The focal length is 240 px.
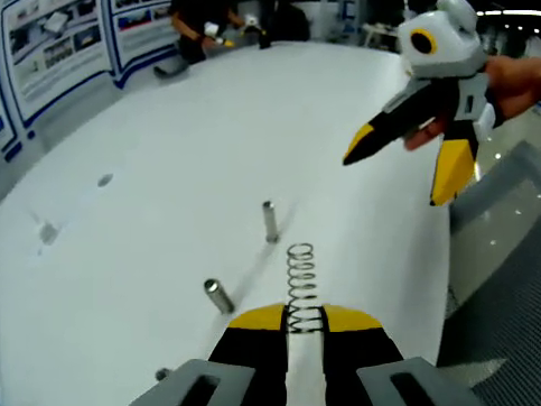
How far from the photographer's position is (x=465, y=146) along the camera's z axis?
0.362 ft

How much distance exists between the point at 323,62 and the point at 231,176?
84.5cm

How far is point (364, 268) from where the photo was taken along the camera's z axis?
0.791 feet

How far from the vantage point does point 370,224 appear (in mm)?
282

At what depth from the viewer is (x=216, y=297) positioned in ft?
0.630

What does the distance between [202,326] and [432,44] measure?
0.342 m

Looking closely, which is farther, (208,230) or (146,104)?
(146,104)

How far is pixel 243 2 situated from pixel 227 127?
9.719 feet

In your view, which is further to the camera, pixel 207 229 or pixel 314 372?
pixel 207 229

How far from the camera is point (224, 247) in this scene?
0.281m

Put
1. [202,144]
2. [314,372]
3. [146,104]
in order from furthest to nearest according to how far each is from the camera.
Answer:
[146,104] → [202,144] → [314,372]

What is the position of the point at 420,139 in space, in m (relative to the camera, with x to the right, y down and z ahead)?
(0.157, -0.067, 0.209)

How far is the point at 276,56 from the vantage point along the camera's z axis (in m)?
1.044

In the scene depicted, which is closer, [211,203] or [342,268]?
[342,268]

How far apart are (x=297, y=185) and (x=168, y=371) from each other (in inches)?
11.28

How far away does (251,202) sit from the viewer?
329mm

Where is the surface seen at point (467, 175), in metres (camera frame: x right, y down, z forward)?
(0.129, -0.017, 0.116)

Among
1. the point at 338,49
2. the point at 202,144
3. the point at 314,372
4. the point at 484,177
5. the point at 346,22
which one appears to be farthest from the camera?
the point at 346,22

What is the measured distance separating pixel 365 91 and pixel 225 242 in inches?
24.00

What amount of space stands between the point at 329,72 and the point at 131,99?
0.811 metres

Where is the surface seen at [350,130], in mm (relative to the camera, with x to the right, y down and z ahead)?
(160, -148, 449)

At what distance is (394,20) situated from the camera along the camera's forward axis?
12.432 feet

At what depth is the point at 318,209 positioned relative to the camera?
310 millimetres
